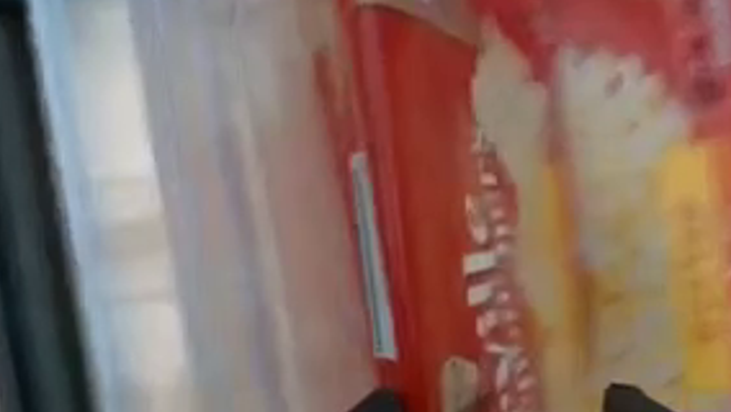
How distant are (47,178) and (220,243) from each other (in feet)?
0.153

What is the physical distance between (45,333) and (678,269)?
0.160m

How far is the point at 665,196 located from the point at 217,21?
0.130 m

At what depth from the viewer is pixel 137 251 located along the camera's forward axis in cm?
23.6

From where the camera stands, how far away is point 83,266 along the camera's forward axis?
0.774 feet

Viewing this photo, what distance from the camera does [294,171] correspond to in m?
0.236

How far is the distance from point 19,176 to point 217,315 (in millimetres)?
61

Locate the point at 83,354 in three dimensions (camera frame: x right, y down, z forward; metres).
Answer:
(-0.075, 0.040, 0.227)

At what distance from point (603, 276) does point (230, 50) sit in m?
0.119

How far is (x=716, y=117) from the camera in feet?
0.647

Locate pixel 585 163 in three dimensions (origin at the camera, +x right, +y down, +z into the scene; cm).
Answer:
(5.3, -1.0, 19.7)

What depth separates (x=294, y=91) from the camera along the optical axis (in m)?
0.238

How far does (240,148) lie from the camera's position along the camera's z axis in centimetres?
23.7

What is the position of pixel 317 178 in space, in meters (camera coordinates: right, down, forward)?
(-0.013, -0.007, 0.235)

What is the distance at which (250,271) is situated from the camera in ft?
0.769

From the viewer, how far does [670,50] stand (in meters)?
0.199

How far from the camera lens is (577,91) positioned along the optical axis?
201 millimetres

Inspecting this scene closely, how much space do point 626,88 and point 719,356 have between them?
6.8 cm
